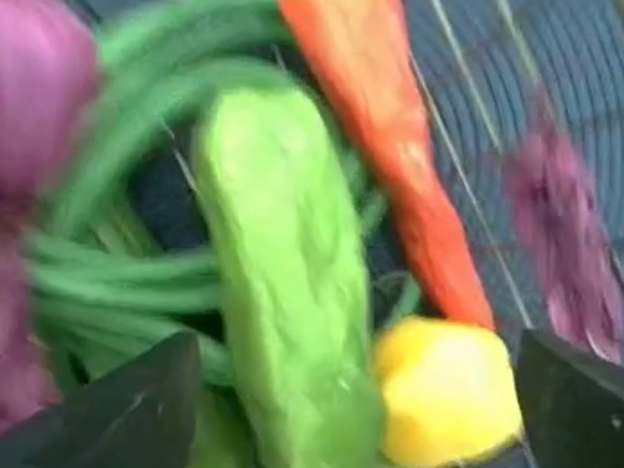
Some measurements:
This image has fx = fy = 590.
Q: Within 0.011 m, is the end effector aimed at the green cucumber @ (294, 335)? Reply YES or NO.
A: NO
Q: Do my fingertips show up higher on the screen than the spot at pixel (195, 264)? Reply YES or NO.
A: NO
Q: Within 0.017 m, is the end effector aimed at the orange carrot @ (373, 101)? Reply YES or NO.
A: NO
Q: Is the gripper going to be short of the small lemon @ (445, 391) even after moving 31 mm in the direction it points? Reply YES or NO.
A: YES
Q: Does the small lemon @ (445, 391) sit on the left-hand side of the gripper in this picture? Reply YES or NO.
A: NO
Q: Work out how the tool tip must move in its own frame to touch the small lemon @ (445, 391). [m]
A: right 0.031, down 0.040 and forward 0.049
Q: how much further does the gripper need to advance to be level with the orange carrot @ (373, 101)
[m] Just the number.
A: 0.085
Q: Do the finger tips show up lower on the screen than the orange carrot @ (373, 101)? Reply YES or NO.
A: YES
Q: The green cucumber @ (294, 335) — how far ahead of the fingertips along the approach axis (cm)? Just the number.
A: 4.1
